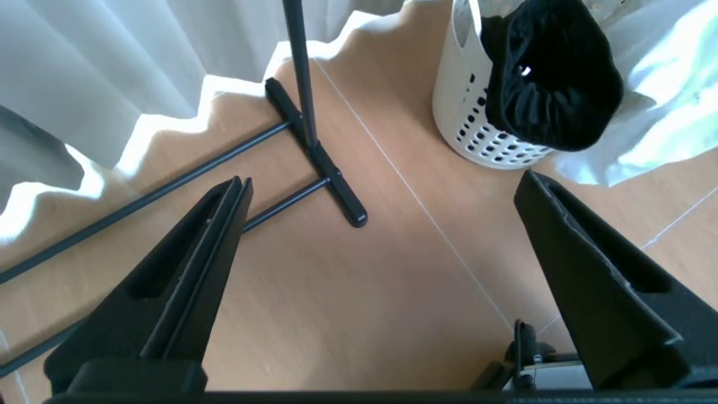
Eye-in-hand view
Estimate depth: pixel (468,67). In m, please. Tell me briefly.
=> From where the picture was taken, pixel (468,67) is about 0.590 meters away.
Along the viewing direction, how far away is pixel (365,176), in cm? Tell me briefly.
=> Along the camera's viewing axis, pixel (365,176) is 83.5 centimeters out.
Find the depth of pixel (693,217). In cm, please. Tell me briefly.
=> Seen from the camera, pixel (693,217) lies at a depth of 85.2 centimeters.
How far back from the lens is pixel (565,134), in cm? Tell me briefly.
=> Pixel (565,134) lies at roughly 50.4 centimeters from the camera.
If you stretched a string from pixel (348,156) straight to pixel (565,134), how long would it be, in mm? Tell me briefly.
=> Pixel (348,156) and pixel (565,134) are 461 millimeters apart.
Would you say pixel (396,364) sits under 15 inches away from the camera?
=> No
